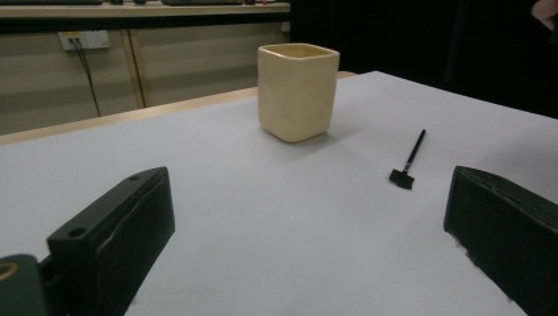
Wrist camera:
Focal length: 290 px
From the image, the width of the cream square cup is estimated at 3.8 inches.
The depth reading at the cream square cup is 12.5 inches.
